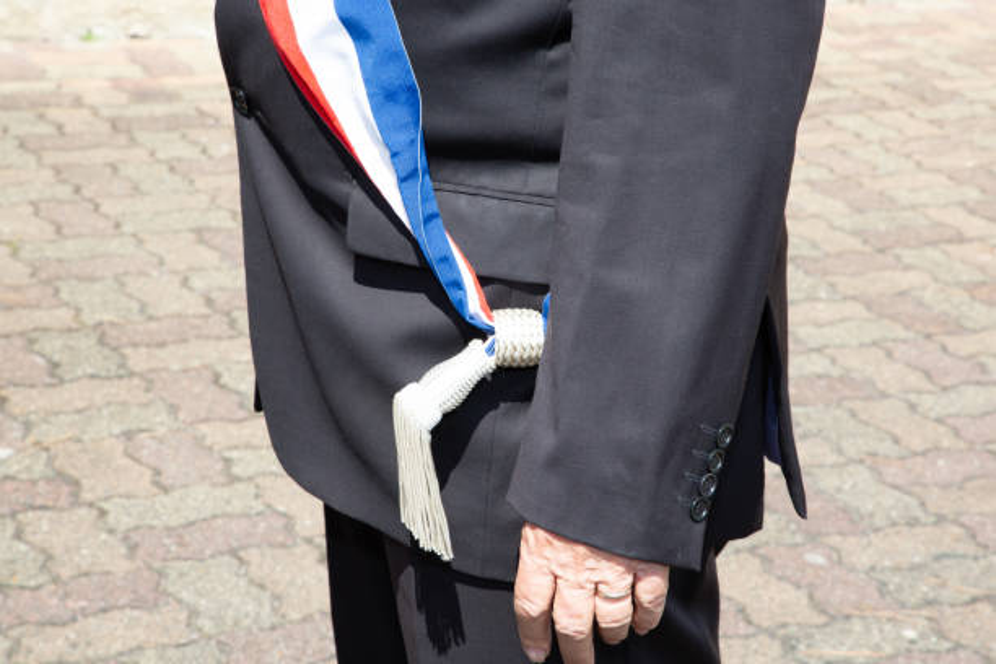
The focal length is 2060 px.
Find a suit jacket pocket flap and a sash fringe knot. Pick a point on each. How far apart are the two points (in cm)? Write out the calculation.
Suit jacket pocket flap: pixel (471, 228), depth ≈ 133.7 cm
Sash fringe knot: pixel (438, 404), depth ≈ 132.9 cm
Gap across the image ≈ 11.6 cm
Depth gap = 133.7 - 132.9 = 0.8 cm
Total distance = sqrt(gap across the image^2 + depth gap^2) = sqrt(11.6^2 + 0.8^2) = 11.6 cm
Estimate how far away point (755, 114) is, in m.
1.217
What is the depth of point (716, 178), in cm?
122.6
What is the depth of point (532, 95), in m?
1.298
